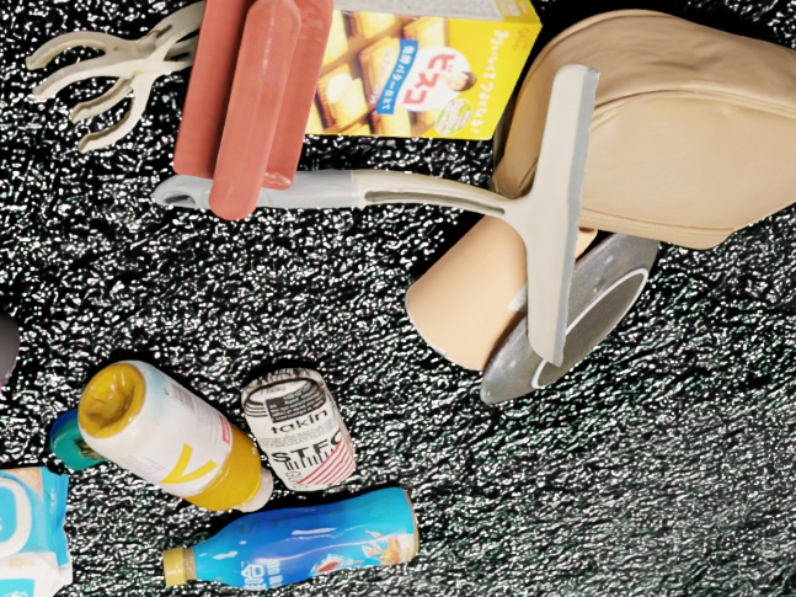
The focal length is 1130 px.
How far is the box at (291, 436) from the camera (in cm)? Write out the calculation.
Edges: (272, 371), (324, 489)
True size ≈ 10.0 cm
Apparent size = √((324 − 272)² + (489 − 371)²) = 129 px
Distance = focal length × true size / apparent size = 1130 × 10.0 / 129 = 87.6 cm
